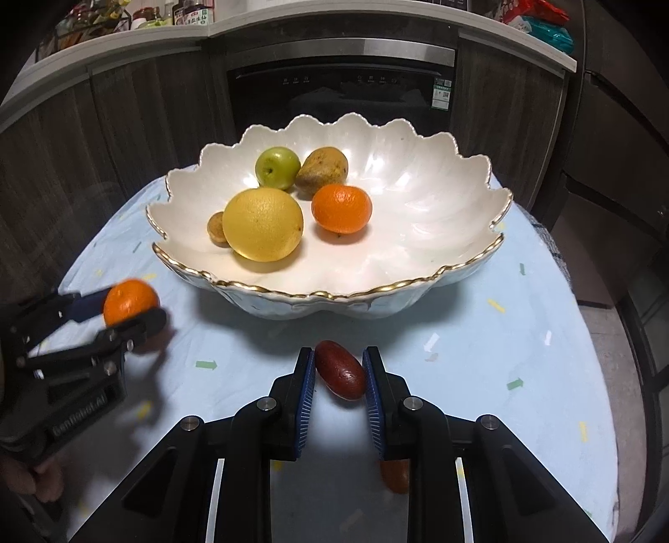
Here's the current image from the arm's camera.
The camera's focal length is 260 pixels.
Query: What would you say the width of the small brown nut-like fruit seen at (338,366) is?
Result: Roughly 17 mm
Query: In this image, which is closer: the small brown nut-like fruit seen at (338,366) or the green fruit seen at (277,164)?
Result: The small brown nut-like fruit
